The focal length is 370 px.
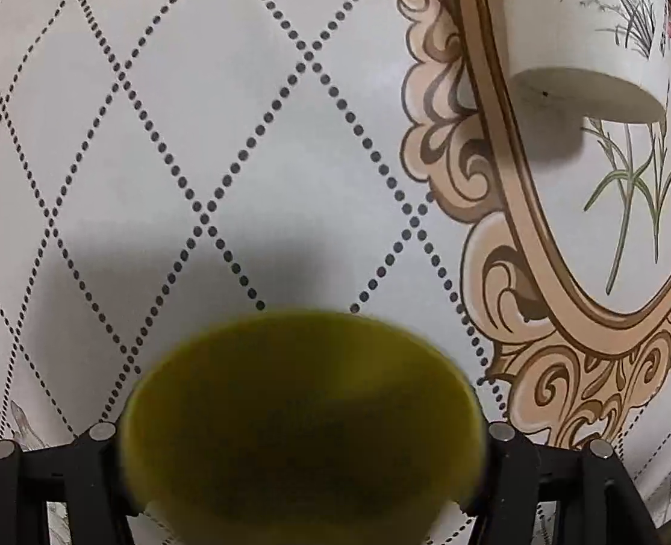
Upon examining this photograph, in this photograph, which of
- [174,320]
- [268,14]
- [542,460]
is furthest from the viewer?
[174,320]

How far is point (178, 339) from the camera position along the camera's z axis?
0.393 ft

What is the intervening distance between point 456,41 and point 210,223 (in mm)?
102

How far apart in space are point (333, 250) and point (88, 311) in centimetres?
9.6

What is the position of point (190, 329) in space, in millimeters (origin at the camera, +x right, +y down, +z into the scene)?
(-49, 20, 119)

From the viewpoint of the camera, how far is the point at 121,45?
9.8 cm

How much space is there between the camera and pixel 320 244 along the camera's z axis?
11.3 centimetres

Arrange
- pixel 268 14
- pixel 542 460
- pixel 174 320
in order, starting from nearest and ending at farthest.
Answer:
pixel 542 460
pixel 268 14
pixel 174 320

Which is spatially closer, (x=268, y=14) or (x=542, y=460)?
(x=542, y=460)

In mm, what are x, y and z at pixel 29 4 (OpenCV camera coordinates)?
(-136, -123, 89)

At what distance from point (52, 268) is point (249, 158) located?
9.1cm

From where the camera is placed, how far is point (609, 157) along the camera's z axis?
107 mm

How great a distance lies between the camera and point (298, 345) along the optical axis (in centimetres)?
8.8

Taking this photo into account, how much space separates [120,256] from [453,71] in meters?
0.129

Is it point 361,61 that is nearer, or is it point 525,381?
point 361,61

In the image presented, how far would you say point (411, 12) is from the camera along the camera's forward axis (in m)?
0.098

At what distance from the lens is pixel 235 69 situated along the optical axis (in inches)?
4.00

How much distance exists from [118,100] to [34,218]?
6.0 centimetres

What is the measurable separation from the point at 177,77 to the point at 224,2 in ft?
0.104

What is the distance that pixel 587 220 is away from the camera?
0.112 m

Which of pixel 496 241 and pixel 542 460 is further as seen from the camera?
pixel 496 241

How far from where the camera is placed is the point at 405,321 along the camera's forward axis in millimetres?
119

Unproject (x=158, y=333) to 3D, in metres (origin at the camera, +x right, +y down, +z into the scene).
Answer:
(-0.062, 0.022, 0.119)
